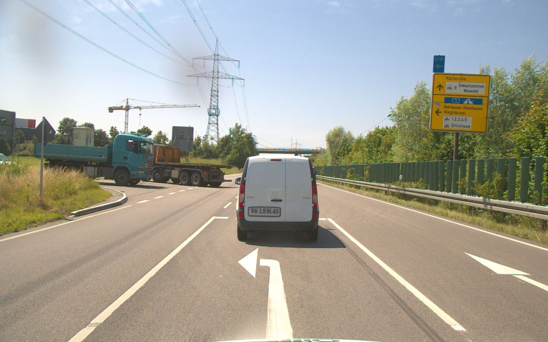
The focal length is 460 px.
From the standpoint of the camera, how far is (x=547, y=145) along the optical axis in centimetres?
1609

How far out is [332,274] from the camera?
6.74 meters

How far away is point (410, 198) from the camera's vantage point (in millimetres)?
22996

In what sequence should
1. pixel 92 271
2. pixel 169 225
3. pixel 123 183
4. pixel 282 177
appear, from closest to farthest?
pixel 92 271 → pixel 282 177 → pixel 169 225 → pixel 123 183

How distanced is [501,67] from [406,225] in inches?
529

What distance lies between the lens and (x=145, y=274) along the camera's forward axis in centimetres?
662

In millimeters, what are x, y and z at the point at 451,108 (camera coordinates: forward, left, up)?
(20797, -7826, 2561)

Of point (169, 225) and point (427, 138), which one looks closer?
point (169, 225)

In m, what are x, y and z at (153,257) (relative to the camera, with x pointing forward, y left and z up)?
(7.80, 2.13, -1.44)

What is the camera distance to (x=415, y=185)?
2164cm

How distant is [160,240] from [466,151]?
57.5 ft

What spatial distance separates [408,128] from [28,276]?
2949cm

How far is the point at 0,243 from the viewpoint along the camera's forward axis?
901cm

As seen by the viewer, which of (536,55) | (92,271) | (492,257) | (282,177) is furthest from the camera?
(536,55)

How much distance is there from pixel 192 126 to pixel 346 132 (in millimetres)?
25526

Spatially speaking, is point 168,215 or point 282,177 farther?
point 168,215

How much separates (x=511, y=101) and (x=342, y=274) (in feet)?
56.0

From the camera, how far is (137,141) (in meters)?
31.1

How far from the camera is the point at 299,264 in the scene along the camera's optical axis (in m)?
7.35

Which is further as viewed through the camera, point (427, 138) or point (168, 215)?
point (427, 138)

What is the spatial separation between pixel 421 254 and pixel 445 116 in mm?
13680

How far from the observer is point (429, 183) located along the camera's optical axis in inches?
803

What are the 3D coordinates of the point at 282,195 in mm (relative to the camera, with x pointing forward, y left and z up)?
(9318, -88, -526)
